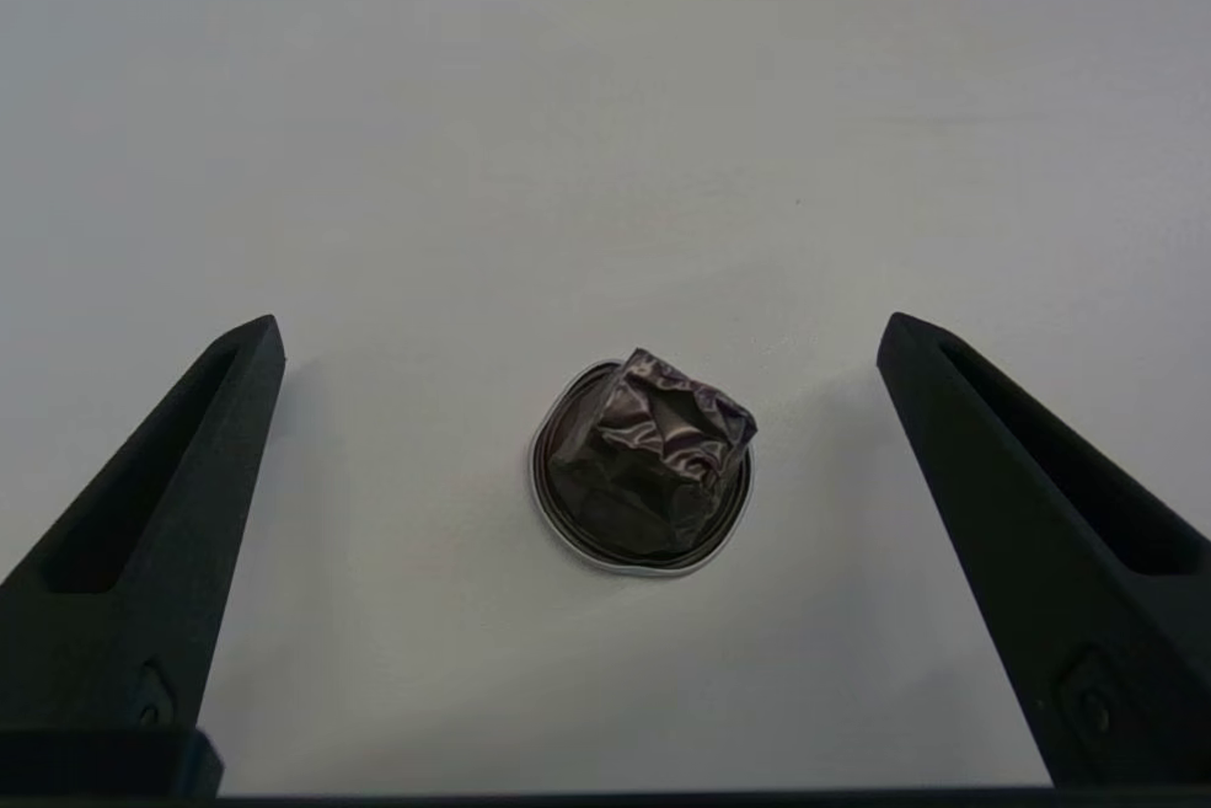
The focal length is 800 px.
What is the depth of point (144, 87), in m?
0.154
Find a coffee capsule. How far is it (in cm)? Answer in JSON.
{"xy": [644, 461], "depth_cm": 10.6}
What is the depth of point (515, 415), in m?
0.133
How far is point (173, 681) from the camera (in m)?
0.078
